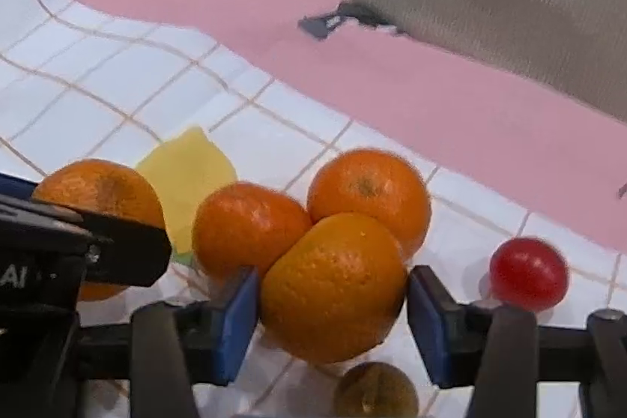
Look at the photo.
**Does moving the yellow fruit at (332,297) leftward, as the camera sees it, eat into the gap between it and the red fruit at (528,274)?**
No

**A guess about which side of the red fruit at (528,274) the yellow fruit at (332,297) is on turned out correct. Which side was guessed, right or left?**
Left

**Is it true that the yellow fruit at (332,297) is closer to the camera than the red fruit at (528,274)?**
Yes

